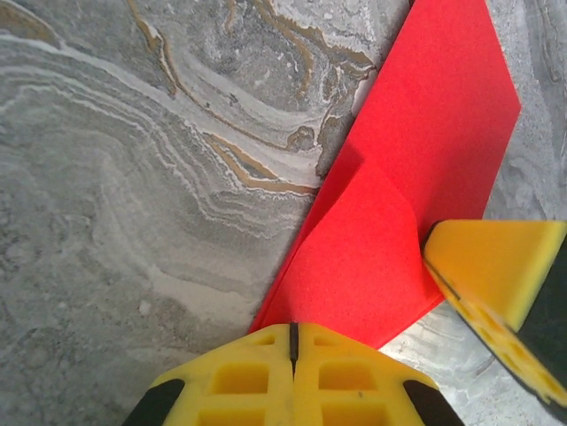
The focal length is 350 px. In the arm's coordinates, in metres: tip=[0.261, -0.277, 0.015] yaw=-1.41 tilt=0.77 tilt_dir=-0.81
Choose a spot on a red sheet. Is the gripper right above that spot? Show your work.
Red sheet: pixel (418, 161)
Spot straight below the gripper: (286, 341)
Error right in the picture ≈ 0.058 m
Error up in the picture ≈ 0.052 m
Picture right, in the arm's axes = (cos(yaw), sin(yaw)) = (cos(-1.41), sin(-1.41)) = (0.160, -0.987)
Picture up, in the arm's axes = (-sin(yaw), cos(yaw)) = (0.987, 0.160)
Move = error right · picture right + error up · picture up = 0.058 · (0.160, -0.987) + 0.052 · (0.987, 0.160) = (0.061, -0.049) m
Target = tip + move = (0.261, -0.277) + (0.061, -0.049) = (0.322, -0.326) m
Distance to move = √(0.061² + (-0.049)²) = 0.078 m
Lined up (within 0.02 m)? 0.078 ≥ 0.02, so no
